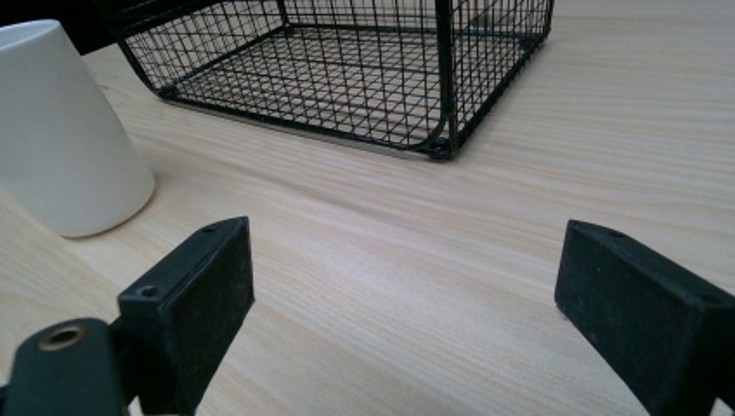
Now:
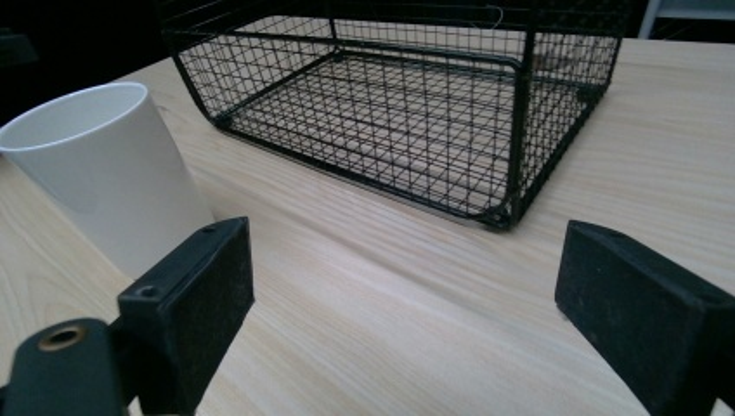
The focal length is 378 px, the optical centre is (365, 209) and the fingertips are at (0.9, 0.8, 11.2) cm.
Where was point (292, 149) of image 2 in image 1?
[236, 109]
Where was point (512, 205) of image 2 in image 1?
[450, 134]
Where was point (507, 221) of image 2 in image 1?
[447, 149]
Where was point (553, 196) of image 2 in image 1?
[495, 128]
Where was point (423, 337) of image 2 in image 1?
[367, 258]
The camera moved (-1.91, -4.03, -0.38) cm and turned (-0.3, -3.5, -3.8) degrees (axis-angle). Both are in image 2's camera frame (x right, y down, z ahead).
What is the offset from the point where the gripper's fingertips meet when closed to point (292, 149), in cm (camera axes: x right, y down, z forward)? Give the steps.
In image 1: (236, 109)
Lens distortion: small
With the camera's turn undone = (236, 109) rotated by (0.3, 3.5, 3.8) degrees = (268, 101)
Parallax in y = 101 - 149 = -48 px
Pixels from centre = 101 - 209 = -108 px
Depth = (focal length * move down - pixels from centre * move ahead) / parallax = (378 * (-4.03) - (-108) * (-0.38)) / (-48) = (-1523.34 - 41.04) / (-48) = -1564.38 / (-48) = 32.6 cm
Right of the camera = (x - centre x) * depth / focal length = (292 - 365) * 32.6 / 378 = -6.3 cm
Down from the camera = (y - centre y) * depth / focal length = (149 - 209) * 32.6 / 378 = -5.2 cm
Offset = (right, down, depth) - fingertips = (-6.3, -5.2, 32.6) - (0.9, 0.8, 11.2) = (-7.2, -6.0, 21.4) cm
Would closing now pinch that exact spot? no
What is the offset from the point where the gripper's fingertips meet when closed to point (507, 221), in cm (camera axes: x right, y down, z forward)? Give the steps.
In image 1: (447, 149)
Lens distortion: small
With the camera's turn undone = (447, 149) rotated by (0.3, 3.5, 3.8) degrees = (476, 152)
Parallax in y = 152 - 221 = -69 px
Pixels from centre = 152 - 209 = -57 px
Depth = (focal length * move down - pixels from centre * move ahead) / parallax = (378 * (-4.03) - (-57) * (-0.38)) / (-69) = (-1523.34 - 21.66) / (-69) = -1545 / (-69) = 22.4 cm
Right of the camera = (x - centre x) * depth / focal length = (507 - 365) * 22.4 / 378 = 8.4 cm
Down from the camera = (y - centre y) * depth / focal length = (221 - 209) * 22.4 / 378 = 0.7 cm
Offset = (right, down, depth) - fingertips = (8.4, 0.7, 22.4) - (0.9, 0.8, 11.2) = (7.5, -0.1, 11.2) cm
Would closing now pinch that exact spot? no
